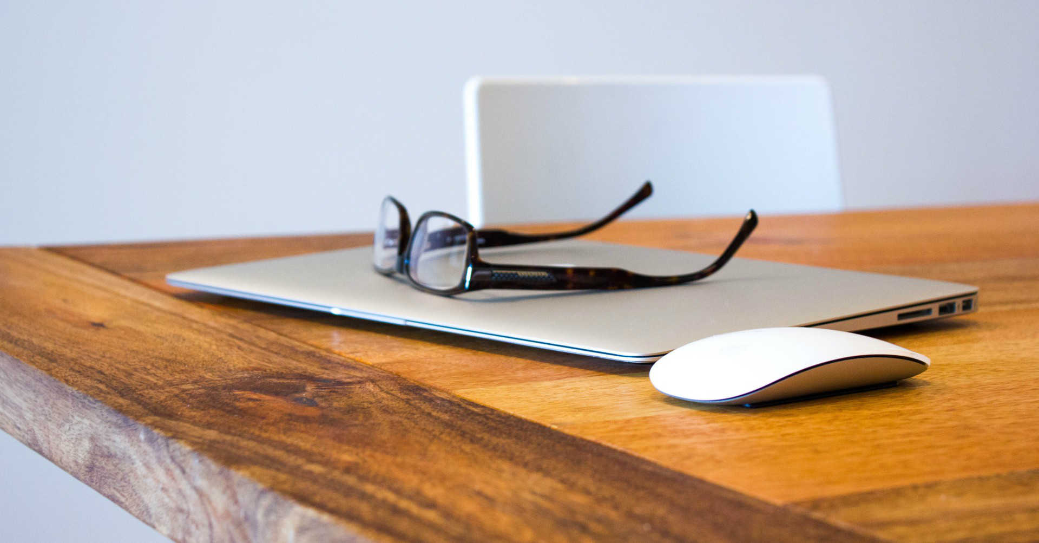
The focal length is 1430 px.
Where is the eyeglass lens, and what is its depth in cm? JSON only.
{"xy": [439, 253], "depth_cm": 69.7}
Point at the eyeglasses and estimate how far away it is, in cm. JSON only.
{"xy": [467, 272], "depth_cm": 65.0}
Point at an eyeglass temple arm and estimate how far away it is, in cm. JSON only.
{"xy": [597, 274], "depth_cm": 66.9}
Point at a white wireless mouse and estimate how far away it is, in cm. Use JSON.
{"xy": [780, 365], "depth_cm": 51.6}
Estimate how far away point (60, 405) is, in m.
0.56
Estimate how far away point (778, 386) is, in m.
0.52
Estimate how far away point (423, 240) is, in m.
0.70
